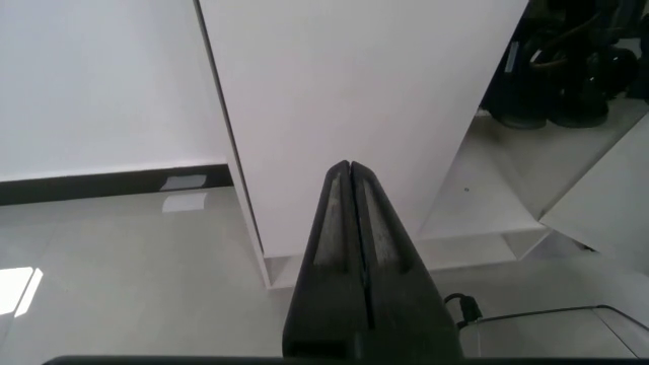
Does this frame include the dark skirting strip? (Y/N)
Y
